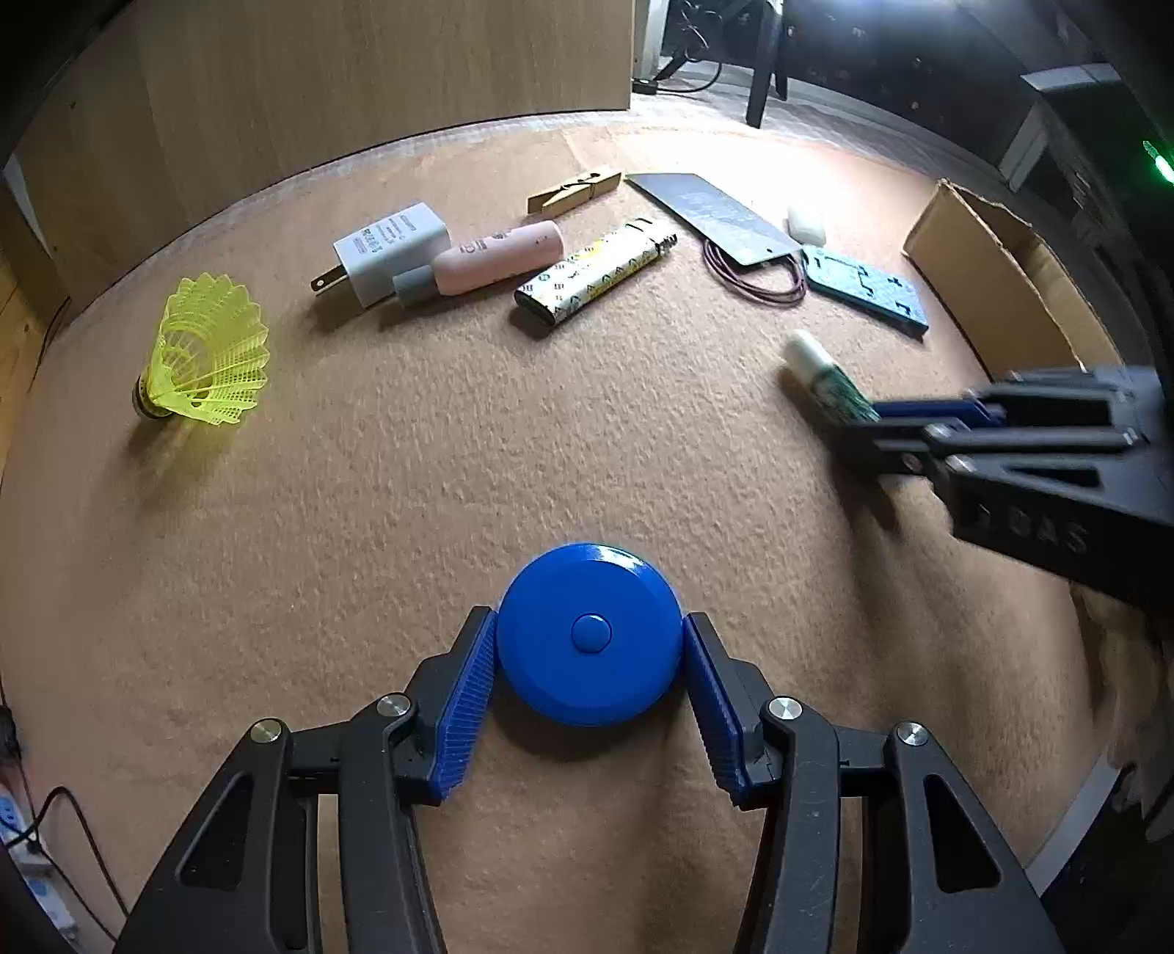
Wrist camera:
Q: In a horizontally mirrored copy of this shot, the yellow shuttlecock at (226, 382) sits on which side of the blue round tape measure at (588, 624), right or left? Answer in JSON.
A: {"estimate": "right"}
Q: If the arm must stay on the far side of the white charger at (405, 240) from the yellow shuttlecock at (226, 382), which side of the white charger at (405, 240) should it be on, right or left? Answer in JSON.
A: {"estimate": "right"}
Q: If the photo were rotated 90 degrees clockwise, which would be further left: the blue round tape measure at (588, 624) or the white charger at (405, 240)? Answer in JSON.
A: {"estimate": "the blue round tape measure"}
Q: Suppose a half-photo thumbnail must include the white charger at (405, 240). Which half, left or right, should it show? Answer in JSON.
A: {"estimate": "left"}
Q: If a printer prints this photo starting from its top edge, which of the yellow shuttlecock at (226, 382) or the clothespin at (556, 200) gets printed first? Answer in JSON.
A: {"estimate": "the clothespin"}
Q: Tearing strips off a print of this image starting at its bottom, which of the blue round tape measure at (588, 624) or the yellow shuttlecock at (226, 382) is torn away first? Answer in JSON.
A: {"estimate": "the blue round tape measure"}
